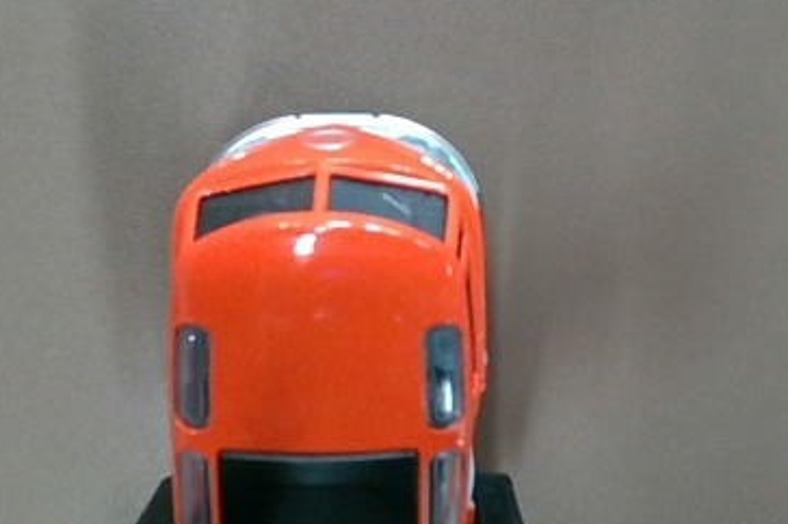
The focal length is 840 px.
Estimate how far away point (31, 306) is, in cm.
16.1
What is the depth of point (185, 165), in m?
0.157
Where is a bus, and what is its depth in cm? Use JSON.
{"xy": [327, 241], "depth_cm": 11.2}
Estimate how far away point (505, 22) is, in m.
0.155
